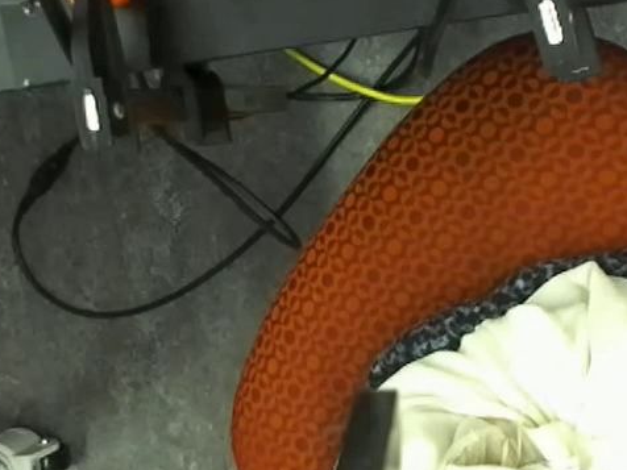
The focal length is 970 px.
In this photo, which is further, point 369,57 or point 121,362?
point 121,362

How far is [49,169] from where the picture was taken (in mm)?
1411

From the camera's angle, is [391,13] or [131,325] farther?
[131,325]

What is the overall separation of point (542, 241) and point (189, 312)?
0.76m

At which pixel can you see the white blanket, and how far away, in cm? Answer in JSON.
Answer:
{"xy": [602, 468], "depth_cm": 56.9}

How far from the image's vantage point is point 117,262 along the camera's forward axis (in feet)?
4.60

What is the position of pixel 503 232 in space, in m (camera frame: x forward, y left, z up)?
(0.719, -0.143, 0.002)

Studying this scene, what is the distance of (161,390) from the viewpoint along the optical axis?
4.631ft

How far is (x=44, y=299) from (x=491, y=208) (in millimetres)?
898

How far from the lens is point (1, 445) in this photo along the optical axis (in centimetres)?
141.9

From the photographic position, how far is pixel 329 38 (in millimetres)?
492

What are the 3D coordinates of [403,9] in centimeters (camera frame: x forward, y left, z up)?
(47.5, -4.5, 10.9)

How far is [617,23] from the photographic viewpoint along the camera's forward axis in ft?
3.76

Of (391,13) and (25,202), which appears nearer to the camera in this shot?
(391,13)

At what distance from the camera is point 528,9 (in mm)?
414

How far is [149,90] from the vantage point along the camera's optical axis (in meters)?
0.54

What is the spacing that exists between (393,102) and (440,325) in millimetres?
585

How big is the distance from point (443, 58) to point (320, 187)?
23.5 centimetres
